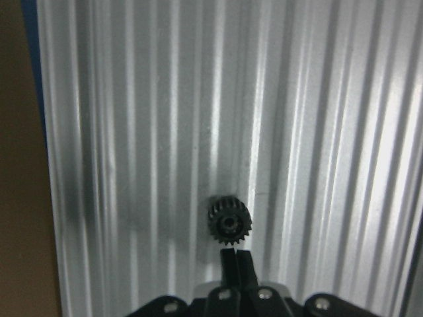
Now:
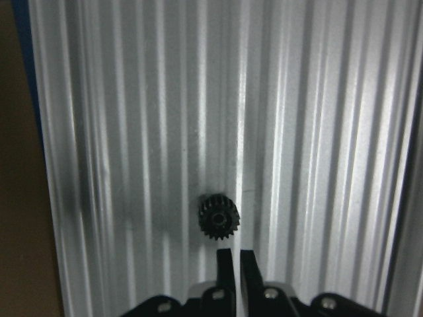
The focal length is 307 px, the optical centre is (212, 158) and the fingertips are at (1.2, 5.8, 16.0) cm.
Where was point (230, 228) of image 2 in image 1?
[241, 233]
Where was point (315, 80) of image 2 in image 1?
[338, 77]
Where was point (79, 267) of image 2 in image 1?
[80, 268]
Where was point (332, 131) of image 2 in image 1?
[353, 133]
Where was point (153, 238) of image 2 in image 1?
[159, 239]
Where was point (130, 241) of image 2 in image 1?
[134, 242]
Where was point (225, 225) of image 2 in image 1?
[236, 229]
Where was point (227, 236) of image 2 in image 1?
[238, 241]
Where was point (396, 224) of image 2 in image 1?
[417, 234]
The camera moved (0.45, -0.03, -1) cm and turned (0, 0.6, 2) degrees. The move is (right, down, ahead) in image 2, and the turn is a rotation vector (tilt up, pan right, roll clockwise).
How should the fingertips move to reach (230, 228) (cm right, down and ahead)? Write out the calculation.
Same point in image 1: (241, 233)
Lens distortion: small
With the camera's turn undone = (241, 233) rotated by (0, -0.6, -2) degrees = (240, 232)
Parallax in x = 240 - 230 = 10 px
Pixels from centre = 240 - 212 = 28 px
Depth = (focal length * move right - pixels from centre * move ahead) / parallax = (307 * 0.45 - 28 * (-1)) / 10 = (138.15 - (-28)) / 10 = 166.15 / 10 = 16.6 cm
Right of the camera = (x - centre x) * depth / focal length = (230 - 212) * 16.6 / 307 = 1.0 cm
Down from the camera = (y - centre y) * depth / focal length = (228 - 158) * 16.6 / 307 = 3.8 cm
From the fingertips = (right, down, depth) - fingertips = (1.0, 3.8, 16.6) - (1.2, 5.8, 16.0) = (-0.2, -2.0, 0.6) cm
Would the fingertips close on that exact spot? no
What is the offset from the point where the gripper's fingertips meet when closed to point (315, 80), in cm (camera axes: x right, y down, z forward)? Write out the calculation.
Same point in image 1: (338, 77)
Lens distortion: small
With the camera's turn undone = (338, 77) rotated by (0, -0.6, -2) degrees = (331, 73)
Parallax in x = 331 - 315 = 16 px
Pixels from centre = 331 - 212 = 119 px
Depth = (focal length * move right - pixels from centre * move ahead) / parallax = (307 * 0.45 - 119 * (-1)) / 16 = (138.15 - (-119)) / 16 = 257.15 / 16 = 16.1 cm
Right of the camera = (x - centre x) * depth / focal length = (315 - 212) * 16.1 / 307 = 5.4 cm
Down from the camera = (y - centre y) * depth / focal length = (80 - 158) * 16.1 / 307 = -4.1 cm
From the fingertips = (right, down, depth) - fingertips = (5.4, -4.1, 16.1) - (1.2, 5.8, 16.0) = (4.2, -9.9, 0.1) cm
Would the fingertips close on that exact spot? no
